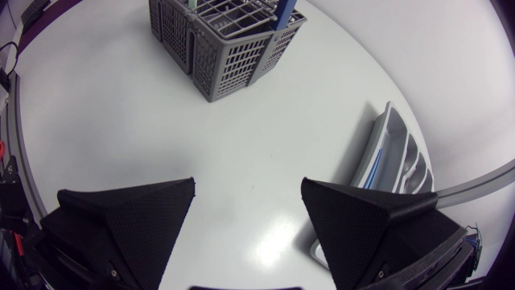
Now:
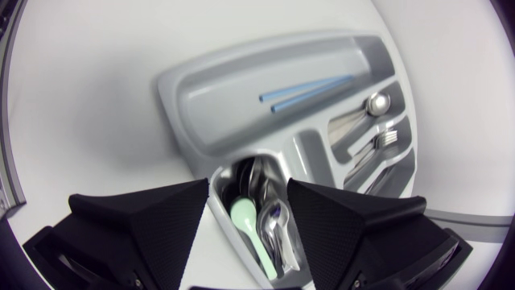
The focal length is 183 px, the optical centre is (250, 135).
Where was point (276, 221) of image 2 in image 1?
hidden
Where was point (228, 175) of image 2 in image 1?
hidden
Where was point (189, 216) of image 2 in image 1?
on the gripper
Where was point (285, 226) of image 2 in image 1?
hidden
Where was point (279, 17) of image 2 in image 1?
[333, 142]
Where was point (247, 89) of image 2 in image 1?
hidden
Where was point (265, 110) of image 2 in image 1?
hidden
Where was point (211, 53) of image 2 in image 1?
hidden
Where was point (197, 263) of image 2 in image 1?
out of view
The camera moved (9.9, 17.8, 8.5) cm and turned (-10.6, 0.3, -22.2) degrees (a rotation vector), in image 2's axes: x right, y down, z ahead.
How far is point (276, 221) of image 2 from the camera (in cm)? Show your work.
Same point in image 1: hidden, so can't triangulate
Depth ≈ 17.5 cm
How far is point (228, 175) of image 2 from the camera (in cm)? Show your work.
Same point in image 1: hidden, so can't triangulate
Depth ≈ 16.5 cm
